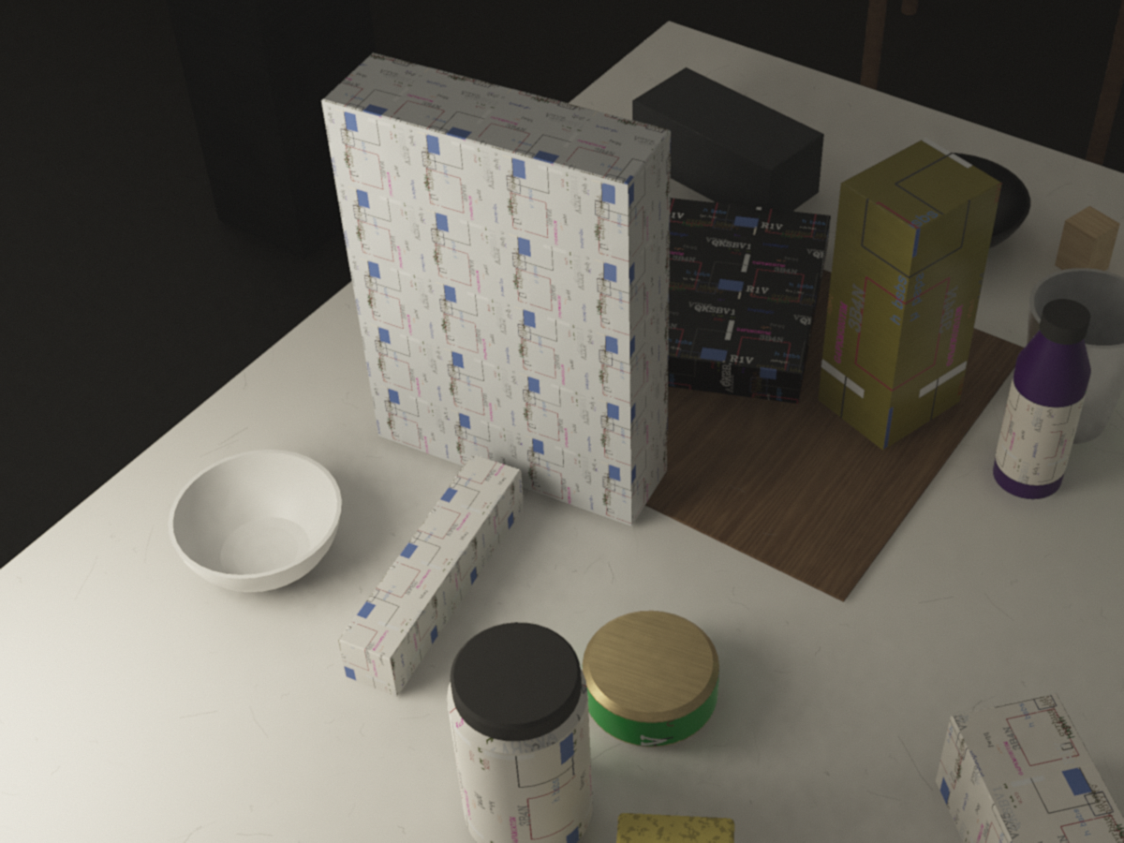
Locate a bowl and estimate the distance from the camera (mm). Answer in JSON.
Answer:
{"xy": [256, 519], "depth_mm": 1124}

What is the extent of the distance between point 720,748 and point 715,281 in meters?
0.41

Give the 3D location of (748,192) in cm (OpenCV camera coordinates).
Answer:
(15.6, -19.1, 133.1)

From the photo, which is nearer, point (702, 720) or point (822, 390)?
point (702, 720)

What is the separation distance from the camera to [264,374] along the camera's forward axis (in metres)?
1.24

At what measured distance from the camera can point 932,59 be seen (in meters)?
2.85

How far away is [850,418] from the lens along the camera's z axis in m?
1.17

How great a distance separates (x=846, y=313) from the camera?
3.643 ft

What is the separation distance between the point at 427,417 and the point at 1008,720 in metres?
0.45

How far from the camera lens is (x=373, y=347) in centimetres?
111.2

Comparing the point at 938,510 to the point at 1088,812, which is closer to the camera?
the point at 1088,812

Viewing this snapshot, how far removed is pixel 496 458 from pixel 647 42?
0.59 metres

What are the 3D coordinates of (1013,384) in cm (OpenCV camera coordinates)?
(30.3, -2.5, 107.2)

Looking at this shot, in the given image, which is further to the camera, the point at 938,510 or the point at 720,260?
the point at 720,260

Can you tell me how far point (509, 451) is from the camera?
111.8 cm

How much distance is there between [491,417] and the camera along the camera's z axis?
110.2 cm

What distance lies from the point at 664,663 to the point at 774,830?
0.12 metres

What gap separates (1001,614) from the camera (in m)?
1.05
